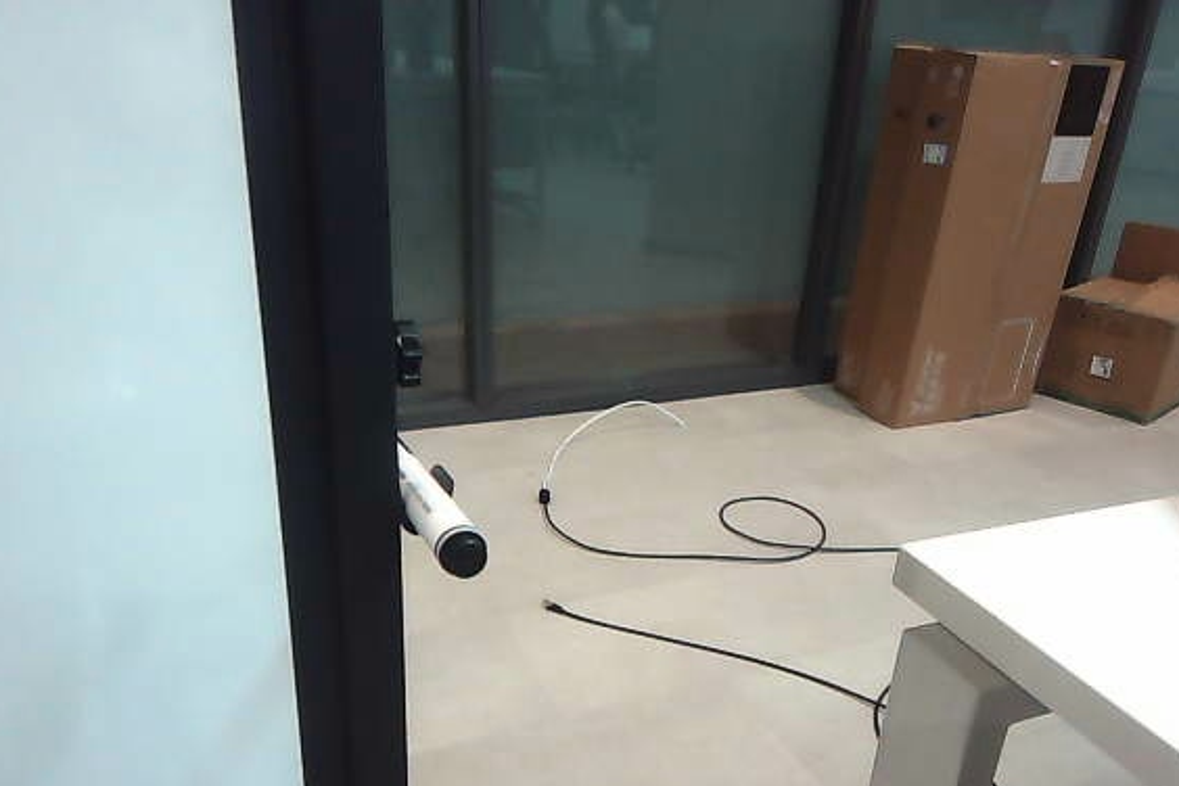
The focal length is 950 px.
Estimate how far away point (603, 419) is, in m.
2.651
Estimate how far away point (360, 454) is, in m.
0.301
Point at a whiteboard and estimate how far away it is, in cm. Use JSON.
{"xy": [113, 699], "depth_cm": 31.5}
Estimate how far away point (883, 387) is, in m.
2.723
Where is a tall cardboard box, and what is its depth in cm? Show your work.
Location: (991, 136)
Endpoints: (941, 419), (1009, 53)
Size in the image = √((1009 − 941)² + (419 − 53)²) = 372 px
Physical size ≈ 95.5 cm
Distance = focal length × physical size ÷ size in the image = 950 × 95.5 ÷ 372 = 243.9 cm
